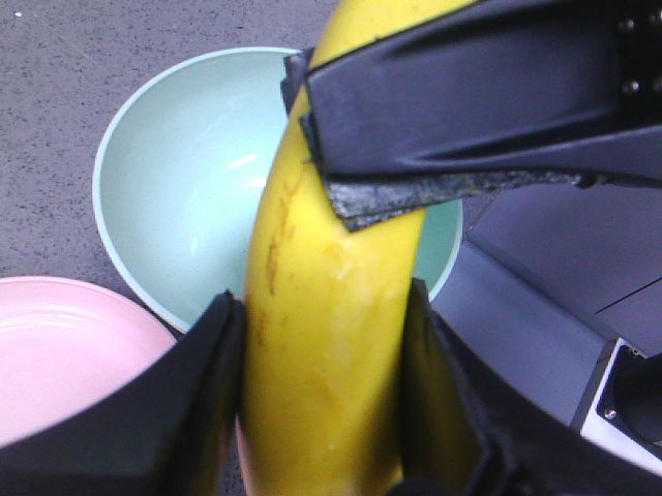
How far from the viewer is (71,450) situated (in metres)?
0.063

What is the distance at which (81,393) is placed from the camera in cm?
28.6

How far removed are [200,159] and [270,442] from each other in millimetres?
260

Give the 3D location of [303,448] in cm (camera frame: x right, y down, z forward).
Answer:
(-0.6, 4.7, 10.8)

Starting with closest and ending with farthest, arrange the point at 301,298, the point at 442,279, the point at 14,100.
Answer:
the point at 301,298
the point at 442,279
the point at 14,100

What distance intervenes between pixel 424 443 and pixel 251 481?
44mm

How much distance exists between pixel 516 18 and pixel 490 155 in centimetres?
2.4

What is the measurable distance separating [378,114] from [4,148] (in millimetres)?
355

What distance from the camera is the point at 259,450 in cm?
11.3

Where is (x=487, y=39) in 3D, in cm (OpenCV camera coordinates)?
(2.8, -3.3, 9.1)

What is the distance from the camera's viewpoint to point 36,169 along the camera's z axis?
35.3 centimetres

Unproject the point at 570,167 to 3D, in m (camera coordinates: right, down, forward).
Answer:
(0.043, -0.010, 0.093)

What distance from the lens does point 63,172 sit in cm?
35.6

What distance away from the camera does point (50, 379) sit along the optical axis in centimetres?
28.6

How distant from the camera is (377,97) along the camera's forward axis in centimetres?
9.3

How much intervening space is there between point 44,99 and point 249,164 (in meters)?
0.164

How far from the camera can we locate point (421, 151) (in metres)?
0.095

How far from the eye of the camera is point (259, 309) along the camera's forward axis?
110mm

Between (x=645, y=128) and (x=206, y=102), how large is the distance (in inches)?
10.84

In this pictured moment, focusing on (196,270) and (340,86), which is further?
(196,270)

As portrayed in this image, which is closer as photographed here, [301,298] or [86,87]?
[301,298]

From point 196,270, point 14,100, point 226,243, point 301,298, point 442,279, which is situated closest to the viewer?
point 301,298

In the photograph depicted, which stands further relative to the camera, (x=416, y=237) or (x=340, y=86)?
(x=416, y=237)
